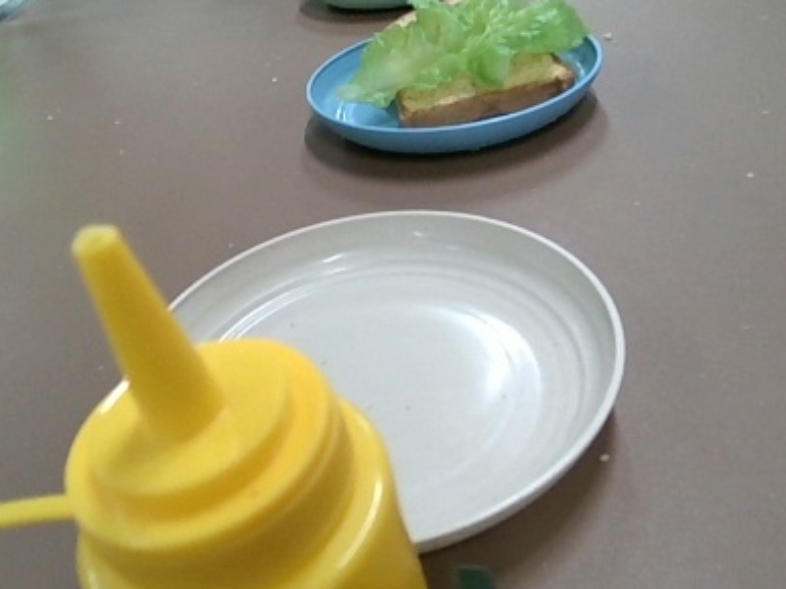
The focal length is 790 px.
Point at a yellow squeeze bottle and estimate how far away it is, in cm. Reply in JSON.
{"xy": [252, 571], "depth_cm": 10.0}
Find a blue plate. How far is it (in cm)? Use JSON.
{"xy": [370, 124], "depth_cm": 51.5}
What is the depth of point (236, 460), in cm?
9.7
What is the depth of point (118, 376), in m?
0.36
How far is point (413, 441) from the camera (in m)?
0.30
